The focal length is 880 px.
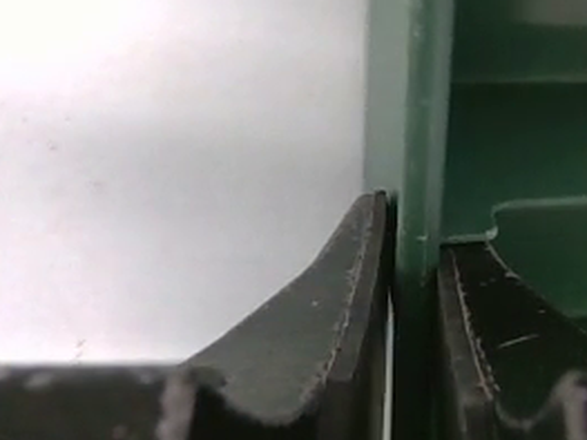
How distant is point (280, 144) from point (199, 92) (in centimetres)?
2.1

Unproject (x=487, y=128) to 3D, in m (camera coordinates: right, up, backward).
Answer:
(0.037, 0.017, -0.161)

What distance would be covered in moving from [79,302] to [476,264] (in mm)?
110

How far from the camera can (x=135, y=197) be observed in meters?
0.187

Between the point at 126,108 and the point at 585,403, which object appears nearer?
the point at 585,403

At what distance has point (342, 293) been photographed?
101 millimetres

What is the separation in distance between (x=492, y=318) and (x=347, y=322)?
0.59 inches

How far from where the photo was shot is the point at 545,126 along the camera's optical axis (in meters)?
0.163

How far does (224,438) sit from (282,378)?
0.033m

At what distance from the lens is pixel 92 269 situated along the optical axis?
0.628ft

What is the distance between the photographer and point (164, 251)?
0.194 metres

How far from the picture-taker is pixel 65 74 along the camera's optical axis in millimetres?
174

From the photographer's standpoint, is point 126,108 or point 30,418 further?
point 126,108

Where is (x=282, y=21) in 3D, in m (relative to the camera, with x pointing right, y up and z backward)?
(-0.002, 0.041, -0.179)

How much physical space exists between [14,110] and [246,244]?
2.18 inches

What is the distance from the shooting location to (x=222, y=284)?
200 mm

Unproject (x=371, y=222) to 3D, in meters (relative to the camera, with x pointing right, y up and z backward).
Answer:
(0.011, 0.000, -0.127)

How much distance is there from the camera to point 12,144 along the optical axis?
0.177 meters

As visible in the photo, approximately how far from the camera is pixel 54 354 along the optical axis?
0.197 meters

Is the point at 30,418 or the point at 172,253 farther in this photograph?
the point at 172,253

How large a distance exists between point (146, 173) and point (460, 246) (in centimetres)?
8.9
